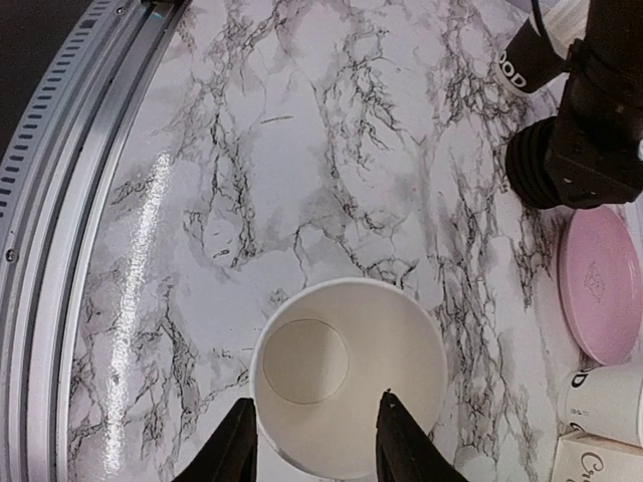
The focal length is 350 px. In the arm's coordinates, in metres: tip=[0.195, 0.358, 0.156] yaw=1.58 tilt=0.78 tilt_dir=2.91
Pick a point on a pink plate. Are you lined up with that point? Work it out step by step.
Pink plate: pixel (599, 270)
Where the gripper would land if lowered straight down: (270, 374)
Gap right in the picture ≈ 0.392 m
Gap up in the picture ≈ 0.077 m
Picture right, in the arm's axes = (cos(yaw), sin(yaw)) = (cos(1.58), sin(1.58)) = (-0.009, 1.000)
Picture up, in the arm's axes = (-sin(yaw), cos(yaw)) = (-1.000, -0.009)
Move = gap right · picture right + gap up · picture up = 0.392 · (-0.009, 1.000) + 0.077 · (-1.000, -0.009) = (-0.081, 0.391) m
Target = tip + move = (0.195, 0.358) + (-0.081, 0.391) = (0.114, 0.749) m
Distance to move = √((-0.081)² + 0.391²) = 0.399 m
Lined up (within 0.02 m)? 0.399 ≥ 0.02, so no
